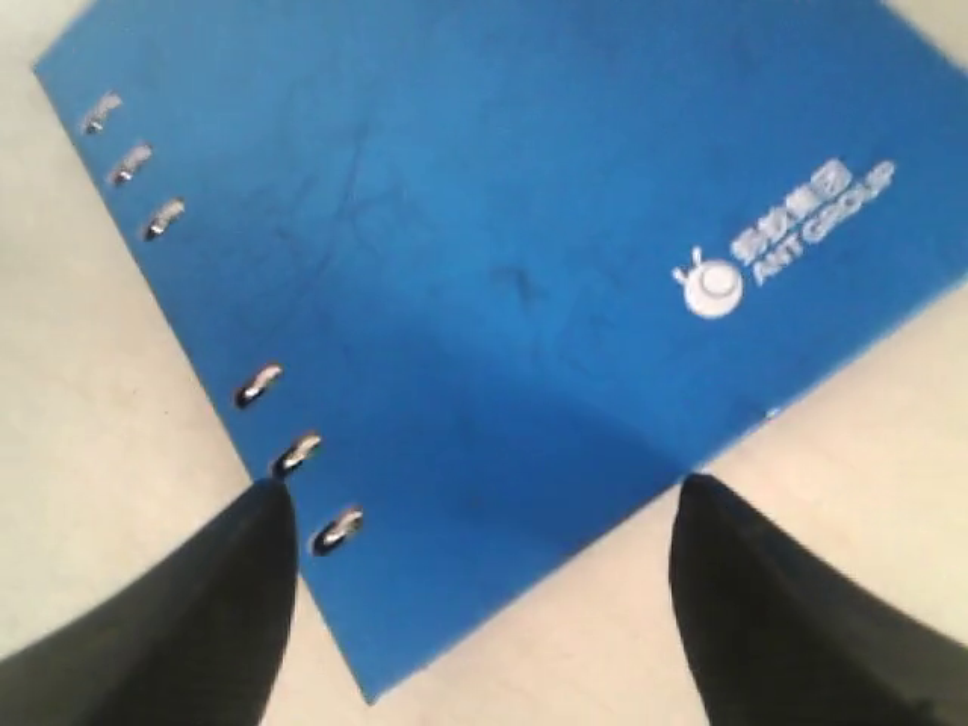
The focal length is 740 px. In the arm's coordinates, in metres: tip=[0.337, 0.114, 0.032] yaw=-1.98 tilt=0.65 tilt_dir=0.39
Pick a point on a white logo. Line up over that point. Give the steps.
White logo: pixel (710, 286)
Spot straight below the gripper: (530, 509)
Gap right in the image ≈ 0.032 m
Gap up in the image ≈ 0.041 m
Image right, in the arm's axes = (cos(yaw), sin(yaw)) = (cos(-1.98), sin(-1.98)) = (-0.398, -0.917)
Image up, in the arm's axes = (-sin(yaw), cos(yaw)) = (0.917, -0.398)
Move = gap right × image right + gap up × image up = 0.032 × (-0.398, -0.917) + 0.041 × (0.917, -0.398) = (0.025, -0.046) m
Goal = tip + move = (0.337, 0.114) + (0.025, -0.046) = (0.362, 0.068) m
Distance to move = √(0.025² + (-0.046)²) = 0.052 m
Lined up to begin with (within 0.02 m)? 0.052 ≥ 0.02, so no
